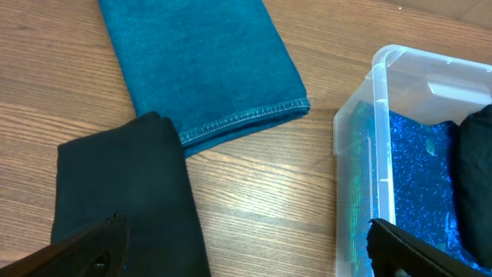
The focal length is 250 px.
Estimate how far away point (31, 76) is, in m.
0.340
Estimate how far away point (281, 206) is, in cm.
33.2
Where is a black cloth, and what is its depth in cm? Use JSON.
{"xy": [121, 176], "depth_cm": 26.1}
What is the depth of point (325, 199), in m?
0.344
